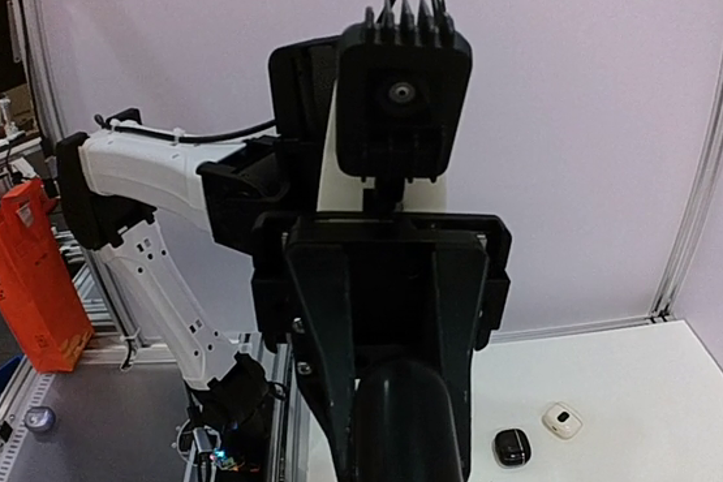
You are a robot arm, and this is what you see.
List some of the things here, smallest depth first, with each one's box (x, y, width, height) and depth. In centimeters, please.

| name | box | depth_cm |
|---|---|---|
| small round metal object | [388, 81, 29, 25] | 11.3 |
| small round metal object | [23, 406, 33, 28] | 52.7 |

